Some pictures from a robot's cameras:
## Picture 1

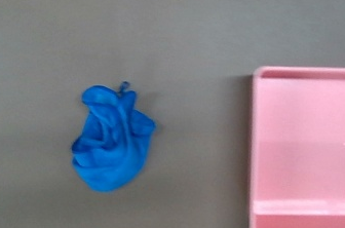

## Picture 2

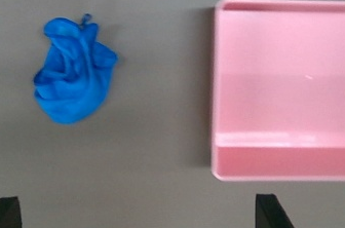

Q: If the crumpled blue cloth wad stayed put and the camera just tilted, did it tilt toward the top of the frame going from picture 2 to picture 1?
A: Yes
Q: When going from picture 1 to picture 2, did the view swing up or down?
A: Down
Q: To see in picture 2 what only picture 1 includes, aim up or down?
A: Up
